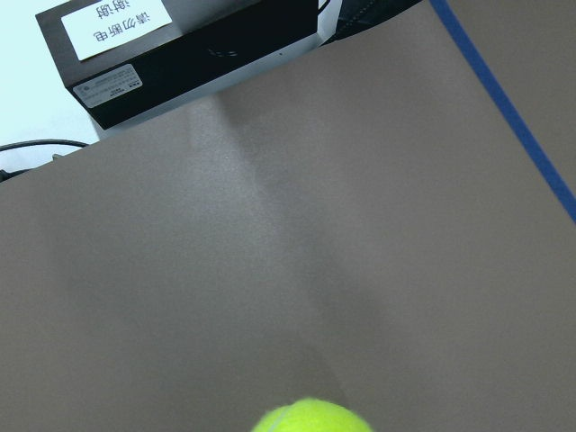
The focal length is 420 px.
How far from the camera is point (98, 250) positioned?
0.819ft

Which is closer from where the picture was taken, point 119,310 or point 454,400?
point 454,400

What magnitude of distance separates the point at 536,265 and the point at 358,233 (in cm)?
10.4

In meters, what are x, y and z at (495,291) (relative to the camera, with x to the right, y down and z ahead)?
(0.118, 0.044, 0.236)

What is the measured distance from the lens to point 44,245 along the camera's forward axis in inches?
9.91

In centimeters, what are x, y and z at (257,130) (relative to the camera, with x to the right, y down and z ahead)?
(-2.0, -5.5, 27.0)

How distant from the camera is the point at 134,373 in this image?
229mm

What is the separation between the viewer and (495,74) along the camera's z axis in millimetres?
277

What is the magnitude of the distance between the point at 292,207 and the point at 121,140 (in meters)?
0.121

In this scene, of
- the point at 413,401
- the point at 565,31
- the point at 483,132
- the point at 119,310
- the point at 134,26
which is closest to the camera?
the point at 413,401

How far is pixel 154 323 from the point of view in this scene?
0.775ft

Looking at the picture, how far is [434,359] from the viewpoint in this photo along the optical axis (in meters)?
0.225

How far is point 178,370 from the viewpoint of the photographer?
0.228 meters

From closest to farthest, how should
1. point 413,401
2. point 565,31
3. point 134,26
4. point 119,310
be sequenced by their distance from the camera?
point 413,401 → point 119,310 → point 565,31 → point 134,26

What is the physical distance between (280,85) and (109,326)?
183 mm

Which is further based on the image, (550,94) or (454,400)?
(550,94)

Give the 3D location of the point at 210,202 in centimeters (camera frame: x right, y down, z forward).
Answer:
(-4.8, -0.8, 25.7)

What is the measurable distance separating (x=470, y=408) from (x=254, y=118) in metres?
0.210

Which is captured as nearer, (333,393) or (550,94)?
(333,393)

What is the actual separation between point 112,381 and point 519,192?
0.261 meters

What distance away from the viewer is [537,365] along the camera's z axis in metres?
0.224

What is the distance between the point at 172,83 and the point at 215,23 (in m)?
0.062

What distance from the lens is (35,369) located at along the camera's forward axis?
0.231m
